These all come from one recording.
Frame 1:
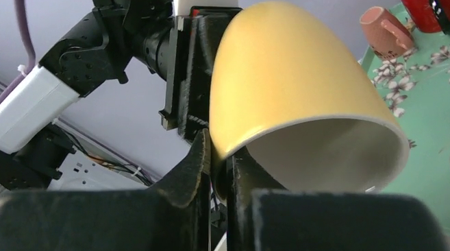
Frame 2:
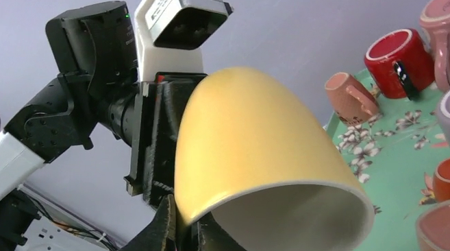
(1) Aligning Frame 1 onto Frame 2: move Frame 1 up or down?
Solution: down
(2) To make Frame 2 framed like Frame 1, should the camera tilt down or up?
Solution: down
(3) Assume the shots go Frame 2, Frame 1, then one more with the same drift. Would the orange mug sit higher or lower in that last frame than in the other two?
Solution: higher
